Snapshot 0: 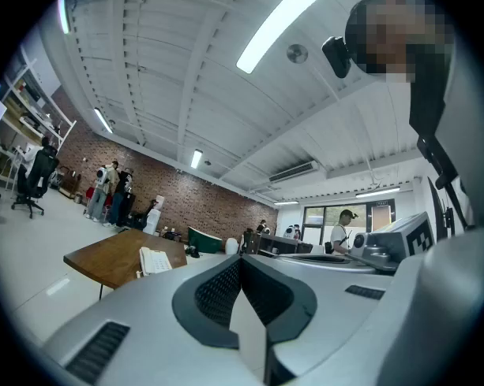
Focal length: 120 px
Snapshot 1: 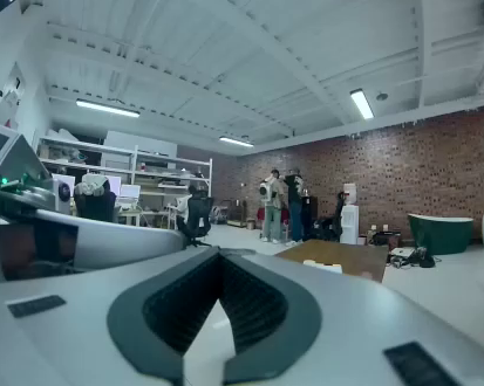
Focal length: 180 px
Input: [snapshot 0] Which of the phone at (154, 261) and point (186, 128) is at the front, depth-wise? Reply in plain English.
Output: Between the phone at (154, 261) and point (186, 128), the one closer to the camera is the phone at (154, 261).
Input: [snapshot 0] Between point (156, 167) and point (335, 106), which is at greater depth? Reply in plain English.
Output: When point (156, 167) and point (335, 106) are compared by camera distance, the farther is point (156, 167).
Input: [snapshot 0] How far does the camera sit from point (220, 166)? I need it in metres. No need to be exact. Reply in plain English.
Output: The photo places point (220, 166) at a depth of 3.8 metres.
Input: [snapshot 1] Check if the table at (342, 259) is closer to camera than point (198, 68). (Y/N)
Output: Y
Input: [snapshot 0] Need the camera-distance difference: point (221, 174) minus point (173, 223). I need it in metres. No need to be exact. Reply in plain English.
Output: Relative to point (173, 223), point (221, 174) is further back by 0.8 metres.
